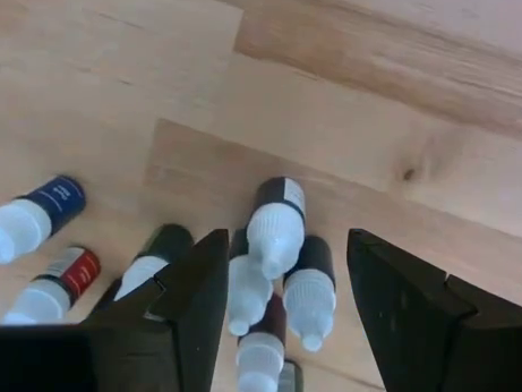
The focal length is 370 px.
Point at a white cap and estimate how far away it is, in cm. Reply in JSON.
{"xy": [309, 296], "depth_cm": 11.5}
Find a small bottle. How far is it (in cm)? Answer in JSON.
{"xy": [25, 221], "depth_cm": 11.9}
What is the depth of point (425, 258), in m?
0.146
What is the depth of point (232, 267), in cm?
12.0
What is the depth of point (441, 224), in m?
0.140
